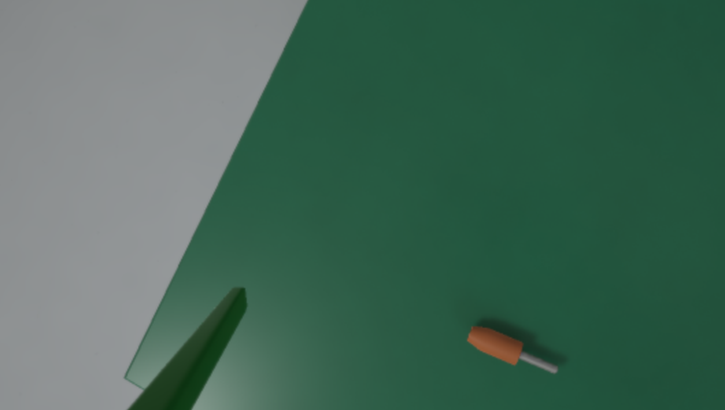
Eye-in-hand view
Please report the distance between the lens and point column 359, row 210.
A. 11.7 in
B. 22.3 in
A
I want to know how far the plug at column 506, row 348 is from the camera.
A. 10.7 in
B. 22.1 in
A
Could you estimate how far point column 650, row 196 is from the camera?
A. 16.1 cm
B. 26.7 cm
B
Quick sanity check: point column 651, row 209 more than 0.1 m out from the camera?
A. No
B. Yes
B
